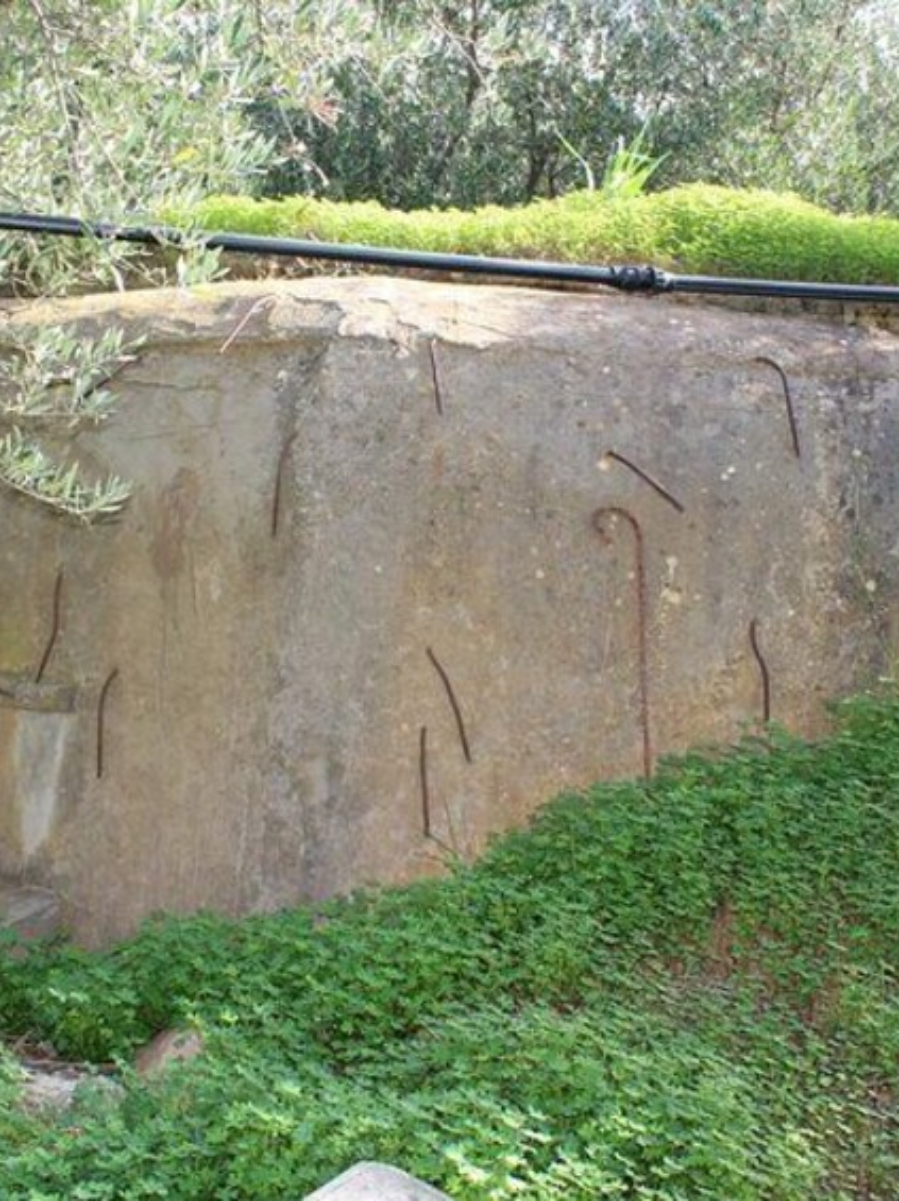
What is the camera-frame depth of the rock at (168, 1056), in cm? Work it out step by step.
Opposite edges: (133, 1068), (202, 1034)
Actual size parallel to the image plane ≈ 25.3 cm
Size in pixels = √((202 - 133)² + (1068 - 1034)²) = 77 px
Focal length ≈ 1630 px
Depth = focal length × actual size / size in pixels = 1630 × 25.3 / 77 = 535.6 cm
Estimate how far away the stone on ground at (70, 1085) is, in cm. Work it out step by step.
Opposite edges: (18, 1088), (123, 1088)
Actual size parallel to the image plane ≈ 32.4 cm
Size in pixels = 123 - 18 = 105 px
Depth = focal length × actual size / size in pixels = 1630 × 32.4 / 105 = 503.0 cm
